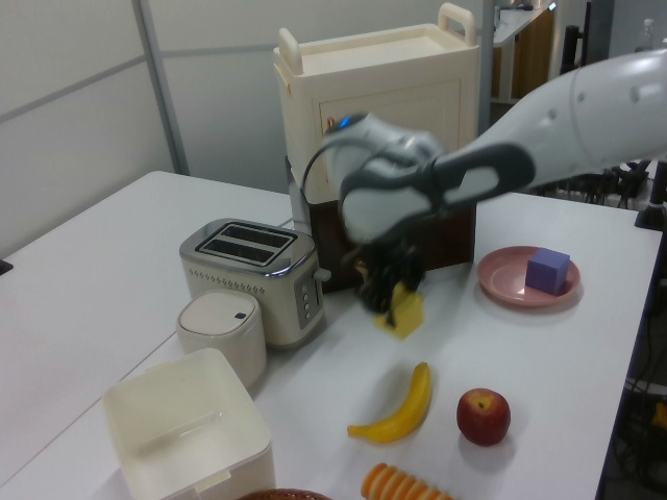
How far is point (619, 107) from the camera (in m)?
0.611
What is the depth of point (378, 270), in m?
0.970
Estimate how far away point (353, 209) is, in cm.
78.5
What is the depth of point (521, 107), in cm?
68.3
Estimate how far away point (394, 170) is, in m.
0.785
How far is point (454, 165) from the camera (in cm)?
69.9
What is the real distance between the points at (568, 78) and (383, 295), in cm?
46.3
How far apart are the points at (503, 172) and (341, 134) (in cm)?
26.0
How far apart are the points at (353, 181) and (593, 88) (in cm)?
28.9
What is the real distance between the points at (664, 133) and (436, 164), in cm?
23.0
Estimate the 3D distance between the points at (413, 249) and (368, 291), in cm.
11.6
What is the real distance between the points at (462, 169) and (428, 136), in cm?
16.4
